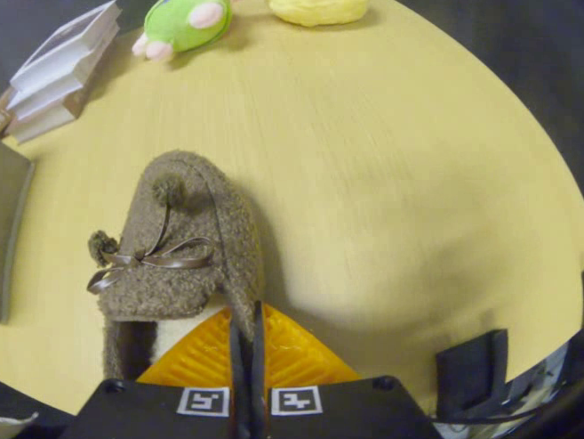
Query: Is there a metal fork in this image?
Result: No.
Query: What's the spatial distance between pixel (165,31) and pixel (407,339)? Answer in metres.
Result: 0.469 m.
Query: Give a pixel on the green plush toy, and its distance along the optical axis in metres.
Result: (186,18), 0.268 m
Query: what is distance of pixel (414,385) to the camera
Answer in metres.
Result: 0.169 m.
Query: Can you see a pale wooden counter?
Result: Yes.
